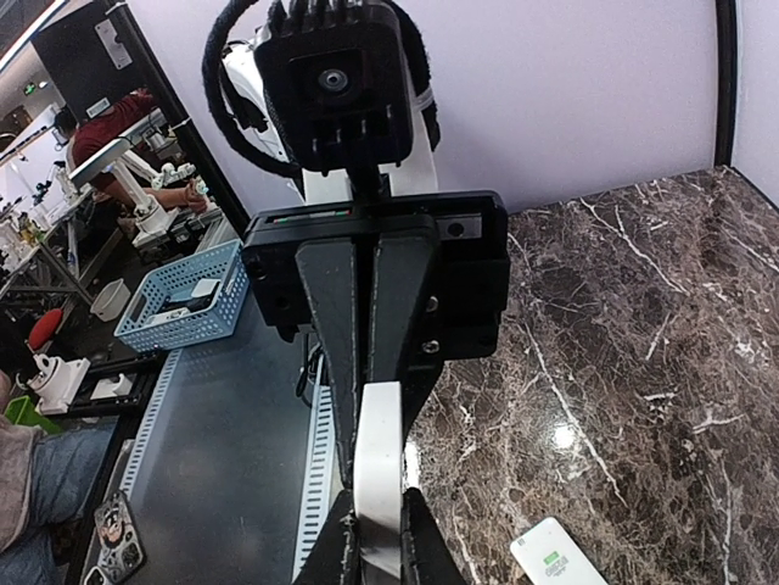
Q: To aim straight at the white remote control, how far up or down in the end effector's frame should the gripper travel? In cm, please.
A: down 27.4
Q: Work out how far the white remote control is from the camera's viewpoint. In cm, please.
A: 32.1
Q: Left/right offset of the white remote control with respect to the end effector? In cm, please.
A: right 16.1
